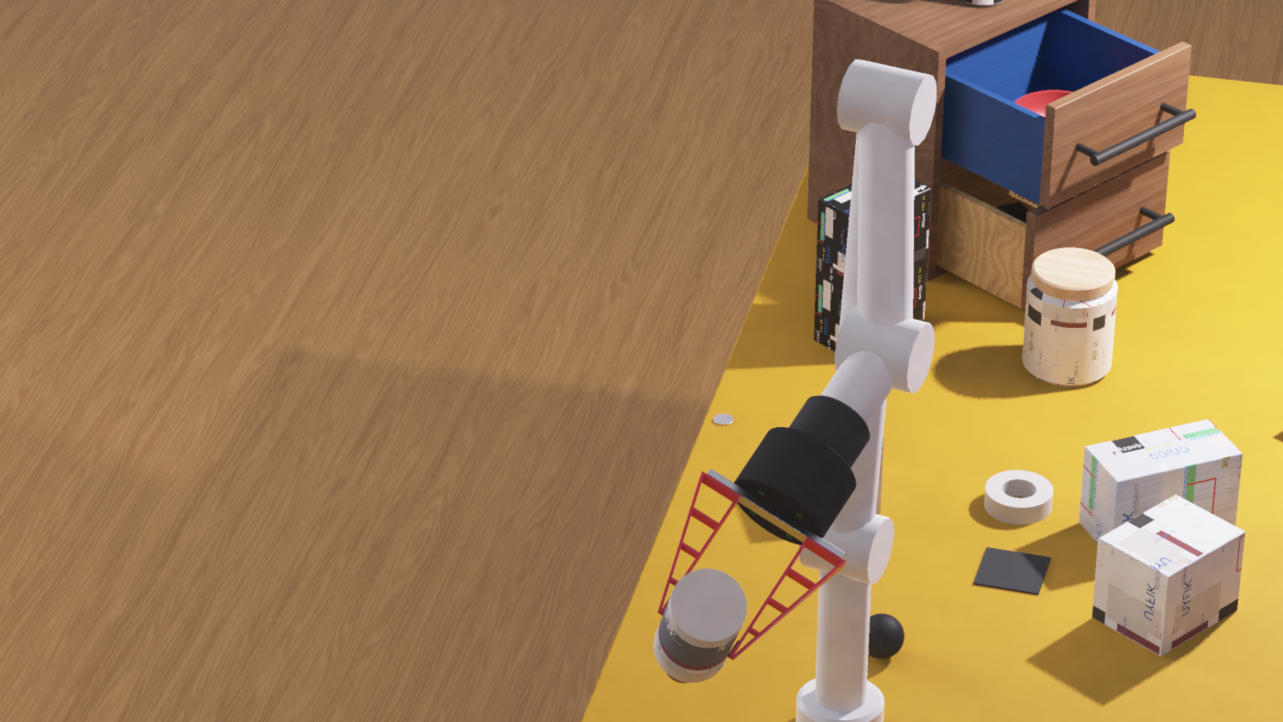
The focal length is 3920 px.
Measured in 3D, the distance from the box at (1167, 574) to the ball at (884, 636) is 0.25 m.
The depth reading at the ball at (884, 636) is 3.41 m.
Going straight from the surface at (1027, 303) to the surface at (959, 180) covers 0.28 m.
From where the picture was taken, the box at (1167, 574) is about 3.40 m away.
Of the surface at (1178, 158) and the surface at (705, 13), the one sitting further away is the surface at (705, 13).
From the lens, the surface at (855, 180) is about 3.10 m away.
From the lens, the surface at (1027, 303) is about 3.81 m away.
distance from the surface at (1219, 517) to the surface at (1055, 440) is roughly 0.21 m
